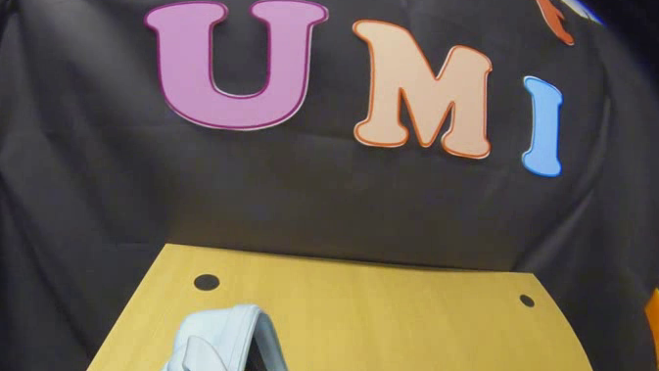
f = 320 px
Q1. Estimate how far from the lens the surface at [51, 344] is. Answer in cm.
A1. 48.1 centimetres

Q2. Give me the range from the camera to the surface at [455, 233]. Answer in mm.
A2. 737 millimetres

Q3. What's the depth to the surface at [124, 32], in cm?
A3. 44.0 centimetres

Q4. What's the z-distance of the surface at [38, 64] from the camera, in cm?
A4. 40.9 centimetres

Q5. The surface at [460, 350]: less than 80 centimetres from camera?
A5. Yep

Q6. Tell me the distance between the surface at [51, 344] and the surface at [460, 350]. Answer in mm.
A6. 1021 millimetres

